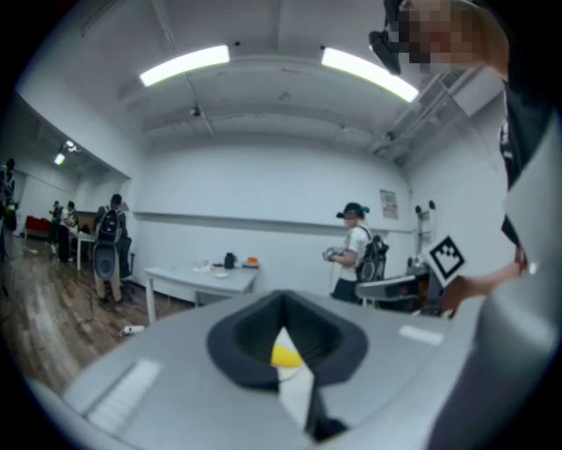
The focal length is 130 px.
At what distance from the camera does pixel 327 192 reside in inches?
79.71

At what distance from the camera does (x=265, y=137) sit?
213.2cm

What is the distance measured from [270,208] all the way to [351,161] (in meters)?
1.757

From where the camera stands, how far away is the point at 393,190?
2134mm

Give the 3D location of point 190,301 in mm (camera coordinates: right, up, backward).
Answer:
(-1461, -1248, -1714)

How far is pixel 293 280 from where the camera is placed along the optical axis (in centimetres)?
186.0

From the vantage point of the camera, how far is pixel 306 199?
1.984 m

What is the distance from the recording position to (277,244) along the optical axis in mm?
1929

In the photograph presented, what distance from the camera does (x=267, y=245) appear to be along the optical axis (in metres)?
1.920

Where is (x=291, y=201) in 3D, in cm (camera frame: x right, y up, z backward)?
(15.6, 34.5, -196.5)

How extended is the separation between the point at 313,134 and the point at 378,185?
1.549 metres

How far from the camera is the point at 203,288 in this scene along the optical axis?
899 millimetres

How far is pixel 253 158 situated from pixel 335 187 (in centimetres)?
144.8

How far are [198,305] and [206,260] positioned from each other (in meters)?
0.797

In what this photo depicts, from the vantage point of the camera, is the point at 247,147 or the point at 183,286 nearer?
the point at 183,286

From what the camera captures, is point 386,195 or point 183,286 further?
point 386,195
